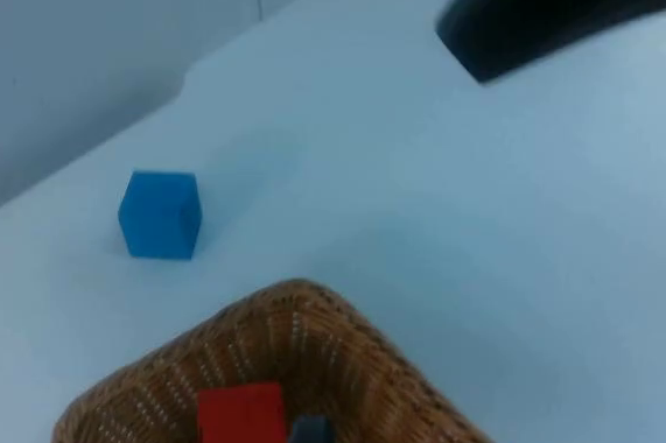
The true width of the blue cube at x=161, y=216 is 7.0cm.
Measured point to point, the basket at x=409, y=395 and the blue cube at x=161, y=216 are 23.6cm apart.
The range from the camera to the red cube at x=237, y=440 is 40.2cm.
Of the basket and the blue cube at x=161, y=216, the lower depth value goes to the basket.
